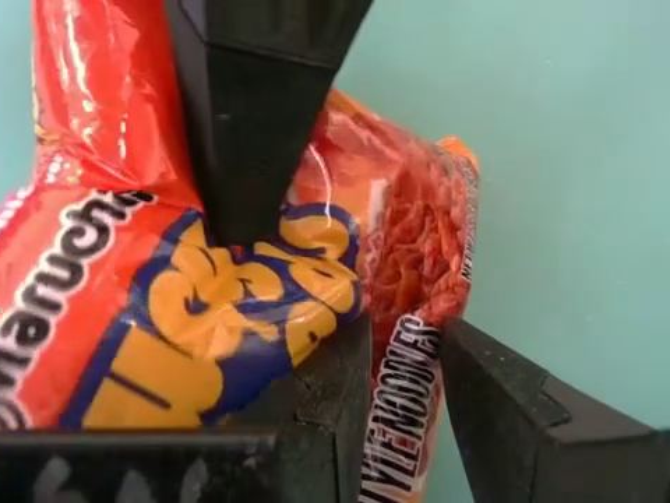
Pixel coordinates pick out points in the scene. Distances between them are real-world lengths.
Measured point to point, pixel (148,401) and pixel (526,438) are 5 centimeters apart.
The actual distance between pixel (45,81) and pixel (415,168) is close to 7 centimeters.
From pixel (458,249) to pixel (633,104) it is 10 centimeters.
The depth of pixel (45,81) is 8 centimeters.
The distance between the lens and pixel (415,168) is 10 centimeters.
